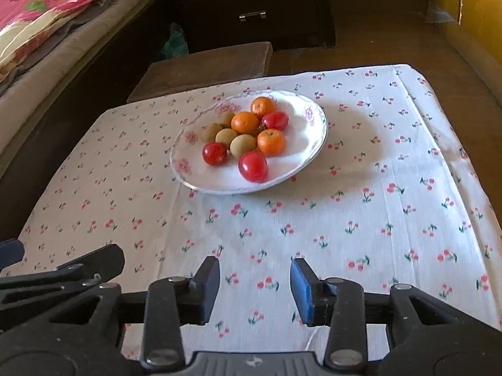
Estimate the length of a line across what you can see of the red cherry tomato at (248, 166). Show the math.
True size ~ 3.1 cm
Edge pixels: (238, 166), (267, 166)
Size in pixels = 267 - 238 = 29 px
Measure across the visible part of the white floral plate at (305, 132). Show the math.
True size ~ 18.3 cm
Edge pixels: (174, 172), (323, 112)
Size in pixels = sqrt((323 - 174)**2 + (172 - 112)**2) = 161 px
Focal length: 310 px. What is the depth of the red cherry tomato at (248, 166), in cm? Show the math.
Distance from the camera = focal length * true size / size in pixels = 310 * 3.1 / 29 = 33.1 cm
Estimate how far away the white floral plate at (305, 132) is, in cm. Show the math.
Distance from the camera = focal length * true size / size in pixels = 310 * 18.3 / 161 = 35.2 cm
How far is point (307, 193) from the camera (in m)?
0.319
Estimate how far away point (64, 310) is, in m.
0.069
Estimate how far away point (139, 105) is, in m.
0.542
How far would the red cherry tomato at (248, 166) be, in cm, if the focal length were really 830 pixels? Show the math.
Distance from the camera = focal length * true size / size in pixels = 830 * 3.1 / 29 = 88.7 cm
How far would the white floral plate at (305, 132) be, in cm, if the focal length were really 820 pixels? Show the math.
Distance from the camera = focal length * true size / size in pixels = 820 * 18.3 / 161 = 93.2 cm
